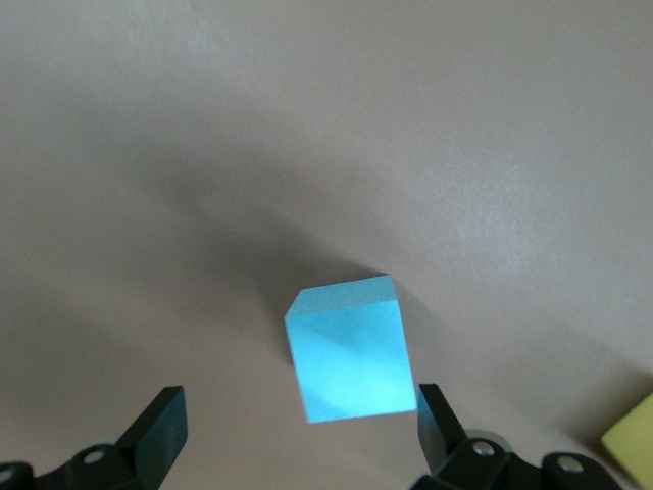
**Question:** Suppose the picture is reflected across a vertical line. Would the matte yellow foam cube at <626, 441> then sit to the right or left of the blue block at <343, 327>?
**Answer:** Left.

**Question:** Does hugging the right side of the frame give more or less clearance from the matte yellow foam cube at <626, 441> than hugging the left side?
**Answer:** Less.

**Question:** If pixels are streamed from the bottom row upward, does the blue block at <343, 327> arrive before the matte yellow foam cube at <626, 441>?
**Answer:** No.

